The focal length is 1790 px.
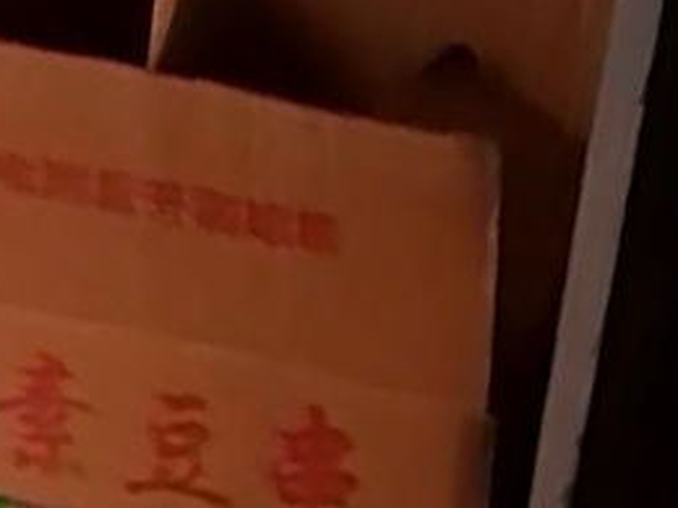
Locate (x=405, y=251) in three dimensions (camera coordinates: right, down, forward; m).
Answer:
(0.026, -0.001, 0.705)

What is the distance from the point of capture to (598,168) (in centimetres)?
60.9

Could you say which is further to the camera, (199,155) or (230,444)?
(230,444)

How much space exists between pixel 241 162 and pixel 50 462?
191 millimetres

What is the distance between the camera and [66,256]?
754 mm

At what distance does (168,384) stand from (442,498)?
12.6 centimetres

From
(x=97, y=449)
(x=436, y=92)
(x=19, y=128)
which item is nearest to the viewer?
(x=19, y=128)

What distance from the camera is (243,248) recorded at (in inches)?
28.88

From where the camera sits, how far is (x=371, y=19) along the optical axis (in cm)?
96.4

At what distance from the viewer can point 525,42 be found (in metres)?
0.92

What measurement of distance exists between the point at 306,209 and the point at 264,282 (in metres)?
0.04

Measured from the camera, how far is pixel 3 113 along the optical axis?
72.4 centimetres

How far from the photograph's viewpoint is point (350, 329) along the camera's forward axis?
0.73m

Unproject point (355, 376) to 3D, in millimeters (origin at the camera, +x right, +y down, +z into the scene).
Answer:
(7, 50, 734)

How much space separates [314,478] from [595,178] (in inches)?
8.35

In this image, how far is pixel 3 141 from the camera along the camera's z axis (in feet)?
2.40

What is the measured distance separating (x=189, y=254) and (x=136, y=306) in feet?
0.11

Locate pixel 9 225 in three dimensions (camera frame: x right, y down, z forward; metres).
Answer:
(-0.134, -0.012, 0.751)

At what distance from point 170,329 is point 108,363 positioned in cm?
3.7

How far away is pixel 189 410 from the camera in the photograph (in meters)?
0.77

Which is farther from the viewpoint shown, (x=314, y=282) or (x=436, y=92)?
(x=436, y=92)

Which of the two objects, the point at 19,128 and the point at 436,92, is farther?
the point at 436,92

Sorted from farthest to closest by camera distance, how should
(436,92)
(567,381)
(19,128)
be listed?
(436,92) → (19,128) → (567,381)
